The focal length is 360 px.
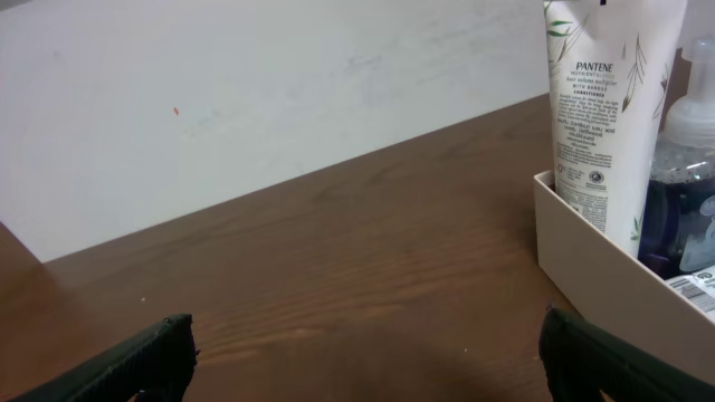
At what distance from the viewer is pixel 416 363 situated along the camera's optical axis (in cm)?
27.1

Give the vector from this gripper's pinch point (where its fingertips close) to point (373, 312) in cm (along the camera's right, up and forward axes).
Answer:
(1.3, -6.5, 23.0)

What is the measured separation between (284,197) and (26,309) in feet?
1.30

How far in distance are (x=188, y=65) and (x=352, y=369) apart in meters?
0.48

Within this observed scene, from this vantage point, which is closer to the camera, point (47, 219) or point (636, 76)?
point (636, 76)

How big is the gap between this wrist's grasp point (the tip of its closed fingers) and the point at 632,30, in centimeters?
20.1

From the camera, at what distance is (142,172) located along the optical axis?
1.954 ft

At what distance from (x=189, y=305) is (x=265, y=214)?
0.17 metres

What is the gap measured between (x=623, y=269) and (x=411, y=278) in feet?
0.60

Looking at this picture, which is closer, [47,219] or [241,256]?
[241,256]

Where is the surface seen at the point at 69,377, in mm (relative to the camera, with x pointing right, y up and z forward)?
(-50, -30, 62)

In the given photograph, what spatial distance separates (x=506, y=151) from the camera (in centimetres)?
49.7

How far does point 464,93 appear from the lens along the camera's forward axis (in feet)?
1.98

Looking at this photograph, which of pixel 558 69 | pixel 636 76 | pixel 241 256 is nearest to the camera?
pixel 636 76

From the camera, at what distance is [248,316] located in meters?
0.37

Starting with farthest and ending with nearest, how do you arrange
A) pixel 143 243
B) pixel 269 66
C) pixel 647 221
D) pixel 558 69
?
pixel 143 243
pixel 269 66
pixel 647 221
pixel 558 69

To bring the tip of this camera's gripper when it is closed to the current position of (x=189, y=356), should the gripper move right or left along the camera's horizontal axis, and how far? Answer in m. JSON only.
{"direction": "left", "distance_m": 0.043}

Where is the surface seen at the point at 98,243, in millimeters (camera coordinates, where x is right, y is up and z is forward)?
(-467, -75, 642)

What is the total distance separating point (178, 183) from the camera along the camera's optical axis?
612 millimetres

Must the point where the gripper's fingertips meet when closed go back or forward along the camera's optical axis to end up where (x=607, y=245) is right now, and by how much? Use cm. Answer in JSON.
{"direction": "forward", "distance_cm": 10.5}

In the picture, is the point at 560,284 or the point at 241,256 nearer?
the point at 560,284

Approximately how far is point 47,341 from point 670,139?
0.64 meters

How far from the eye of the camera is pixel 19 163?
564 millimetres

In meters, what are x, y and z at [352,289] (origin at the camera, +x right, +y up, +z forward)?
(-0.008, -0.087, 0.358)

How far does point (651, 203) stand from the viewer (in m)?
0.23

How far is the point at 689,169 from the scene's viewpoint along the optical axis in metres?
0.21

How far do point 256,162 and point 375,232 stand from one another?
288 mm
